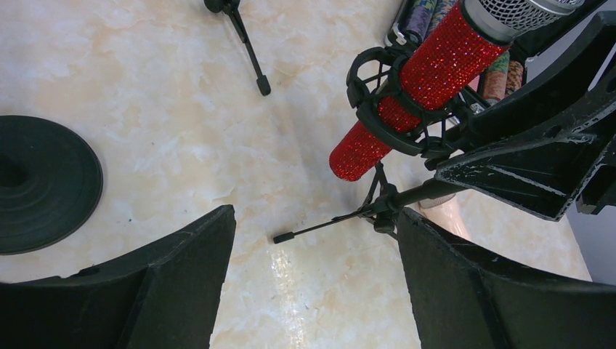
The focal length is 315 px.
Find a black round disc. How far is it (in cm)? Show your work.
Location: (43, 182)
Endpoints: (51, 121), (51, 244)
Size in pixels = 244 − 121 = 123 px
Actual size ≈ 10.2 cm
Depth = focal length × actual size / size in pixels = 315 × 10.2 / 123 = 26.1 cm
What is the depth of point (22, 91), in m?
0.266
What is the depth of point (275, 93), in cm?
38.3
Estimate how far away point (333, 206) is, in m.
0.376
